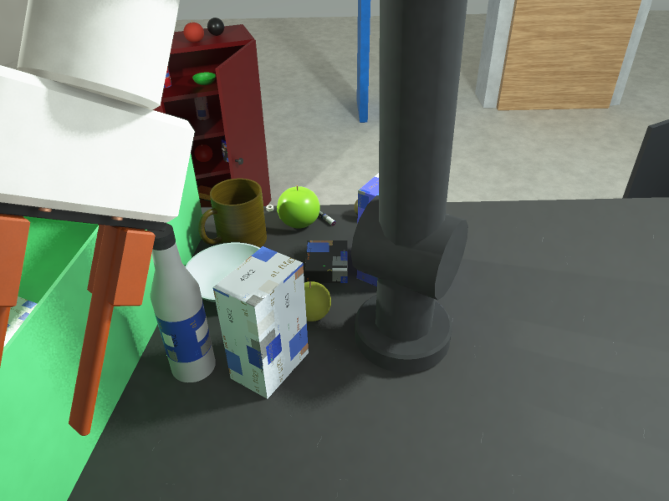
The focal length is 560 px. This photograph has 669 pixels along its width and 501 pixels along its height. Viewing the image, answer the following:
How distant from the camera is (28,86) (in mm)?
227

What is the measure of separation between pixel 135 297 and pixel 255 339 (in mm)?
386

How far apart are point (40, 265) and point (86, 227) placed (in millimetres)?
116

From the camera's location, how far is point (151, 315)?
820 millimetres

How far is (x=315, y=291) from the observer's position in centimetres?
81.4

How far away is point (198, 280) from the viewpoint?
90.3cm

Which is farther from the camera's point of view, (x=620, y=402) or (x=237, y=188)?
(x=237, y=188)

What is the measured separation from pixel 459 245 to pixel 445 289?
0.059 meters

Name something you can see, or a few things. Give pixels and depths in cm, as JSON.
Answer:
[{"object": "bottle", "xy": [180, 311], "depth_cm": 67.6}, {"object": "mug", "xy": [236, 217], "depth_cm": 92.7}, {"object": "box", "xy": [263, 320], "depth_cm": 65.6}]

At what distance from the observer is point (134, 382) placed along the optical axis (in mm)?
756

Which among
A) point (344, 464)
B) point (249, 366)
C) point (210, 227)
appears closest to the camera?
point (344, 464)

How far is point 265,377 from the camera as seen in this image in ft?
2.317

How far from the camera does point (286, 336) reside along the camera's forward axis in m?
0.719

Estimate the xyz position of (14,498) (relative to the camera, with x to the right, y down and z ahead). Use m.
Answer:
(-0.305, 0.237, 0.536)

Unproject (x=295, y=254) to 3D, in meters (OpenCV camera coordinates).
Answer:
(-0.067, 0.007, 0.972)

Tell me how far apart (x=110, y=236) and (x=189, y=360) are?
474 mm

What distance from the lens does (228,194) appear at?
3.249 ft

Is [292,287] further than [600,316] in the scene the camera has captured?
No
